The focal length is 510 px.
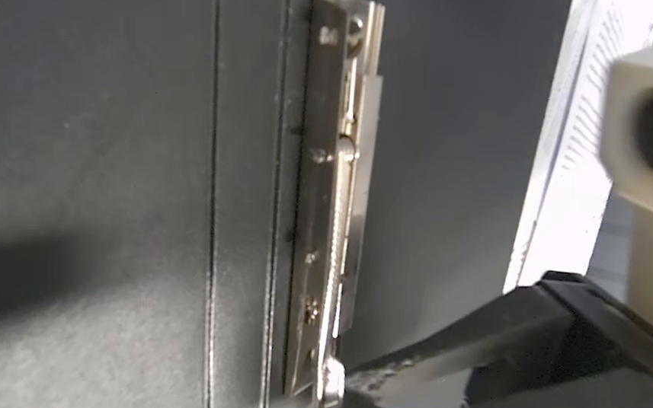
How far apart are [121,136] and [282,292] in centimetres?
6.2

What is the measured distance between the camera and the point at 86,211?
0.083m

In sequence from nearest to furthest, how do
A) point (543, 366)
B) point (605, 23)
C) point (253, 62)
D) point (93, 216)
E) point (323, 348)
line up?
point (93, 216) → point (253, 62) → point (323, 348) → point (543, 366) → point (605, 23)

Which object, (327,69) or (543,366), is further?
(543,366)

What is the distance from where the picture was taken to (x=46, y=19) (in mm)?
73

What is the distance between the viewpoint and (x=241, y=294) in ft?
0.391

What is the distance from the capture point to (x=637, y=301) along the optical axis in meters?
0.162

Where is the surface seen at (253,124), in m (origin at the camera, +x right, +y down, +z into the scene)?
(-0.016, -0.015, 0.112)

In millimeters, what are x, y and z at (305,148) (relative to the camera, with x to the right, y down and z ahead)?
(-6, -12, 127)

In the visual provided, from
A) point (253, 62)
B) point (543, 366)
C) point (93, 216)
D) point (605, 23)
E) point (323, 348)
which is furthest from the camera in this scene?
point (605, 23)

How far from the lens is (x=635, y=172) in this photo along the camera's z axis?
5.03 inches

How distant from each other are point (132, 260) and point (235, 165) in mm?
29

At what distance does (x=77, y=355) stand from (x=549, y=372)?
0.141 meters

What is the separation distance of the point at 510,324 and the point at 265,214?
84 millimetres

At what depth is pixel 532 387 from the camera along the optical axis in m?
0.164

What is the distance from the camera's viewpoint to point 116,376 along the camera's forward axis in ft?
0.307

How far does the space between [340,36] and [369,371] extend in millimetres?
85

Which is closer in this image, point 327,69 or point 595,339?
point 327,69

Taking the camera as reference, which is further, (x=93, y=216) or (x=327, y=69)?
(x=327, y=69)

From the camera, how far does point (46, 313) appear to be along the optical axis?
0.080m

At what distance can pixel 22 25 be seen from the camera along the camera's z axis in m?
0.071

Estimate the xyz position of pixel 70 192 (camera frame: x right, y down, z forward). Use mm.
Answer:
(-41, -1, 80)
